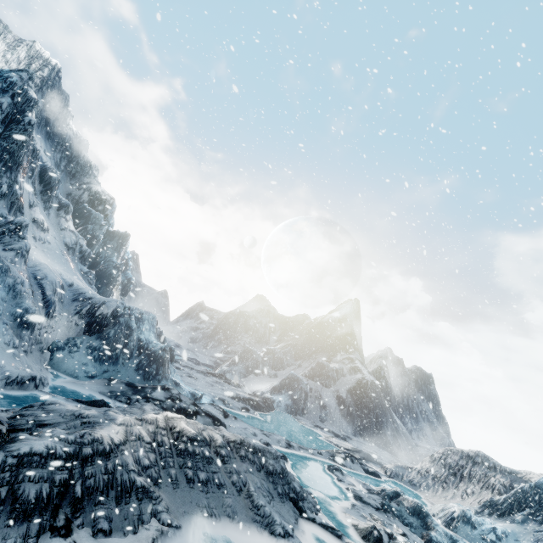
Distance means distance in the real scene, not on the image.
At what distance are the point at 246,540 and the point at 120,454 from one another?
4.52m

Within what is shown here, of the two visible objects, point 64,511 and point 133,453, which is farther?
point 133,453

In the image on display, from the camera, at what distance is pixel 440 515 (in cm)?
1800

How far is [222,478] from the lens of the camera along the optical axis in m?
9.81

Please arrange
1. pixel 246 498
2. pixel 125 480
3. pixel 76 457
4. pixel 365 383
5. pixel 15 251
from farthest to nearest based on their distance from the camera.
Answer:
pixel 365 383 > pixel 15 251 > pixel 246 498 > pixel 125 480 > pixel 76 457

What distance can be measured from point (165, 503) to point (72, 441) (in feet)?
10.3

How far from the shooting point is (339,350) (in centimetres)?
6600

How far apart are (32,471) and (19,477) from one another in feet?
0.73

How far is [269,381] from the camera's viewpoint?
174 ft

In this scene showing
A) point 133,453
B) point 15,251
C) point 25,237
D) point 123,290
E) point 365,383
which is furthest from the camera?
point 365,383

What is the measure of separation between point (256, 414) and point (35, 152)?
112 ft

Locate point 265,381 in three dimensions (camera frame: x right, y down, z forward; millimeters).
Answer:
(-1241, 21436, 52969)

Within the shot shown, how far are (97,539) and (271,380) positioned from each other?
50410mm

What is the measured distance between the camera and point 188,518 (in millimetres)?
7723

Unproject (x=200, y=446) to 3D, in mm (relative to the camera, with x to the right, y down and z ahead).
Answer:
(-2664, 6589, 10211)

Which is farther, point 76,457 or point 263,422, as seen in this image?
point 263,422

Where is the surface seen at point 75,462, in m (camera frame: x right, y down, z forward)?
(-4.69, 4.59, 6.52)

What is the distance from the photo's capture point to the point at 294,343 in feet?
234

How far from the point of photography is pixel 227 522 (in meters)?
8.37

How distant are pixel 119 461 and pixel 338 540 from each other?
335 inches

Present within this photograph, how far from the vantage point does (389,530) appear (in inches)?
465

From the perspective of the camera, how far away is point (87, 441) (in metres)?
7.10

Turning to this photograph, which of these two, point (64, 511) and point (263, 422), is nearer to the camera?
point (64, 511)
